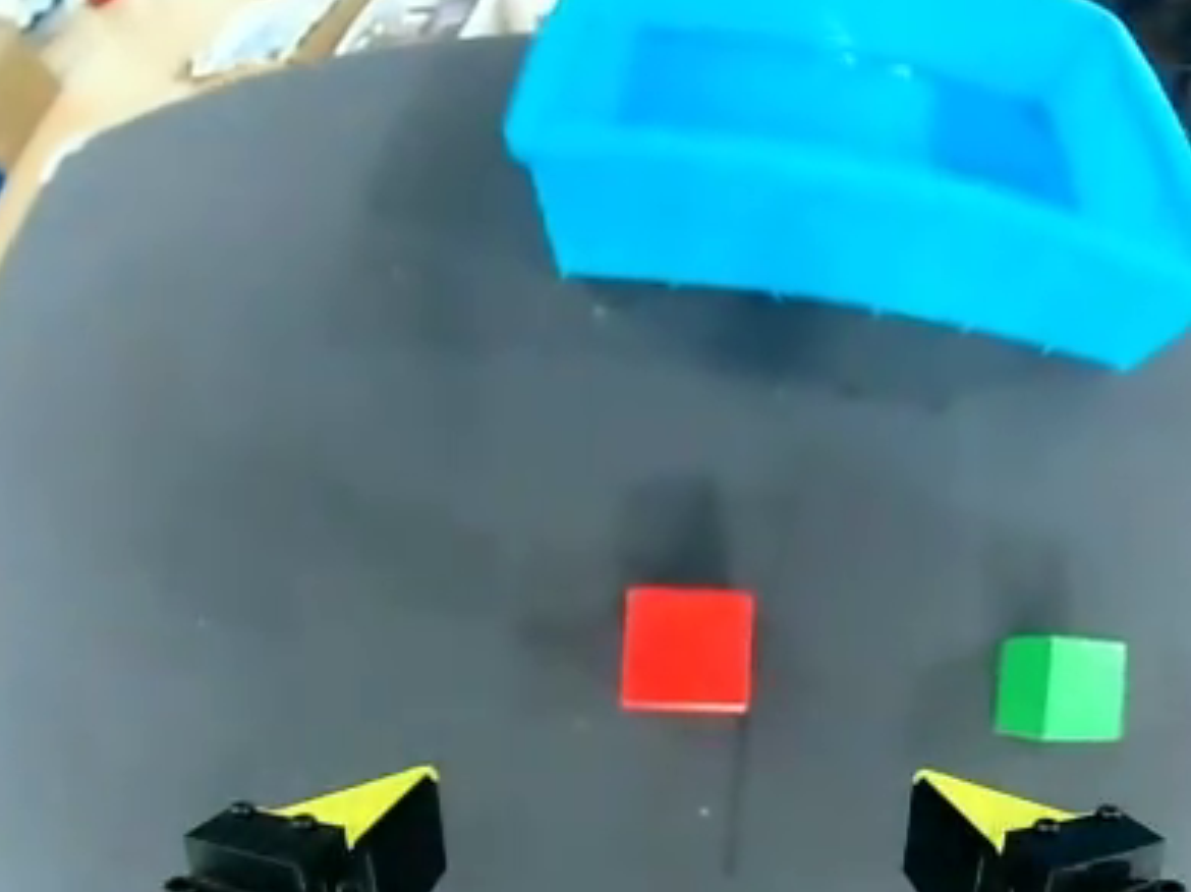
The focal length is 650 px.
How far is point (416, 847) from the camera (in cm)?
9.4
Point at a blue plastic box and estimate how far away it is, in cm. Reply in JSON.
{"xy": [774, 102], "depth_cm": 22.0}
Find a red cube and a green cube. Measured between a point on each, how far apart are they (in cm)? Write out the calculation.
Red cube: pixel (691, 636), depth ≈ 15.4 cm
Green cube: pixel (1058, 694), depth ≈ 15.3 cm
Offset in the image plane ≈ 10.4 cm
Depth offset = 15.4 − 15.3 = 0.1 cm
Distance = √(offset in the image plane² + depth offset²) = √(10.4² + 0.1²) = 10.4 cm
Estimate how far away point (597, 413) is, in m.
0.195
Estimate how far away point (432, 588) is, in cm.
18.4
